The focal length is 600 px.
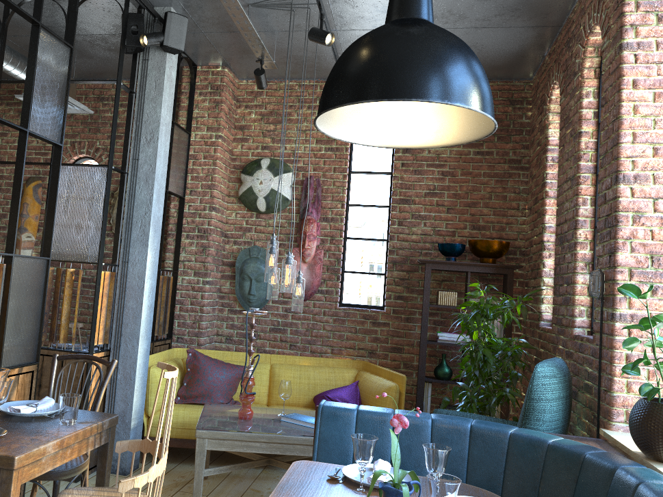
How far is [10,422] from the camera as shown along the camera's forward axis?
7.83 feet

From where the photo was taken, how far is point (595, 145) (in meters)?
3.73

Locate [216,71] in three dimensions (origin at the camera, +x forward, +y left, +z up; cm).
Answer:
(540, 105, 162)

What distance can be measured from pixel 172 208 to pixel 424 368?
8.50 ft

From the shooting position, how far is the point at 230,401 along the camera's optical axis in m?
4.81

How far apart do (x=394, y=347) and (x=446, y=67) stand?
4029mm

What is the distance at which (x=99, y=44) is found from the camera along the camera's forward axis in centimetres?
502

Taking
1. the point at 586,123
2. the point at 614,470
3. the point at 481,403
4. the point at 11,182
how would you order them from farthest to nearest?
1. the point at 11,182
2. the point at 481,403
3. the point at 586,123
4. the point at 614,470

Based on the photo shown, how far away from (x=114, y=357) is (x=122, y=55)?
2091mm

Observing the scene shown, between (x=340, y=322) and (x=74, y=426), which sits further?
(x=340, y=322)

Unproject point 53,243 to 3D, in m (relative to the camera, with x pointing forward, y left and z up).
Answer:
(3.97, 1.89, 0.04)

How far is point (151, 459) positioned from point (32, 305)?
178 cm

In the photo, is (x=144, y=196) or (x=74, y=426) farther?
(x=144, y=196)

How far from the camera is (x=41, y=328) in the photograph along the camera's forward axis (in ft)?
10.9

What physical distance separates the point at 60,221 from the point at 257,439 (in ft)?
6.49

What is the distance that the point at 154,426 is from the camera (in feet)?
14.3

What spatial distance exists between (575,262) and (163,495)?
2.89 meters

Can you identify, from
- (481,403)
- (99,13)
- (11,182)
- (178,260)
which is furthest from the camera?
(11,182)

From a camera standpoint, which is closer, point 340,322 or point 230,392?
point 230,392

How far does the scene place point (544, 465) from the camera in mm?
2565

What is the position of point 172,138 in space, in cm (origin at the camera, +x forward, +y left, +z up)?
(498, 134, 93)

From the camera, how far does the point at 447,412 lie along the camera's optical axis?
151 inches

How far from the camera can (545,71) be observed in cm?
484
